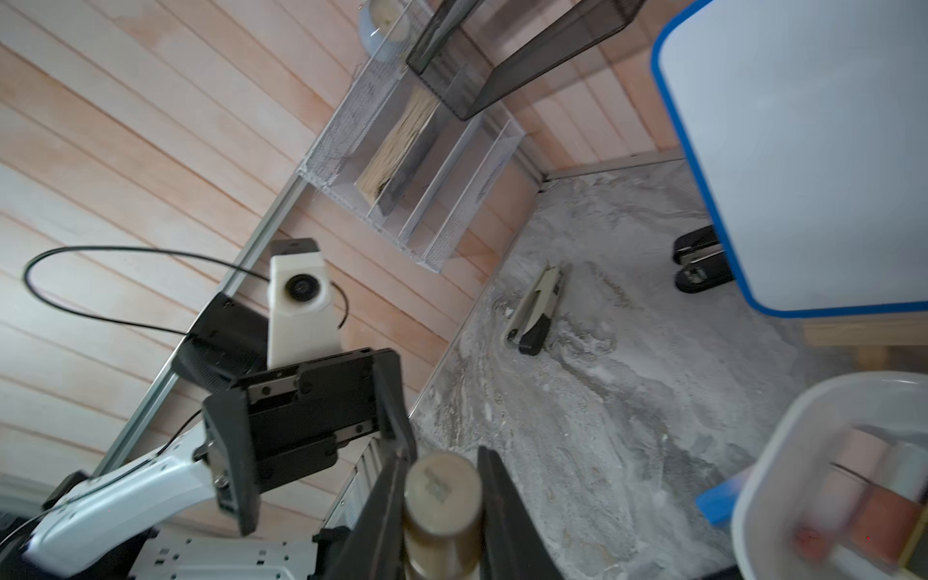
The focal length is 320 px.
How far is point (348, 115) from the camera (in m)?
0.509
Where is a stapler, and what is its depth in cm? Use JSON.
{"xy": [529, 323], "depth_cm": 52.4}
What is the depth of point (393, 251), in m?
0.693
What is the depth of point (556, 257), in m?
0.599
